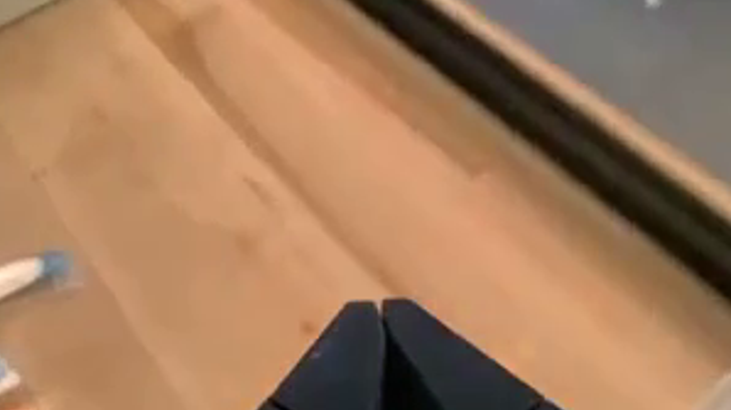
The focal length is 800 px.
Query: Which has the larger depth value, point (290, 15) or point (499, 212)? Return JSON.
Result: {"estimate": "point (290, 15)"}
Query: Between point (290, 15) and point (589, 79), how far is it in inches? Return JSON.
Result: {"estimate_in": 48.6}
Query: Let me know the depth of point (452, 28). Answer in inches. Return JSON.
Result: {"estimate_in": 15.5}
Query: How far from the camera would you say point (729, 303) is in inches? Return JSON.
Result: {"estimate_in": 12.2}
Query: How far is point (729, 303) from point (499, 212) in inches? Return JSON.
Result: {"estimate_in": 3.7}
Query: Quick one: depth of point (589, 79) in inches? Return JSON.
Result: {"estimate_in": 61.1}
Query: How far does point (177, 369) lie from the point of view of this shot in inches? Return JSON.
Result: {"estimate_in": 12.0}
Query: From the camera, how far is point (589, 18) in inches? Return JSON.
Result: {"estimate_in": 65.2}
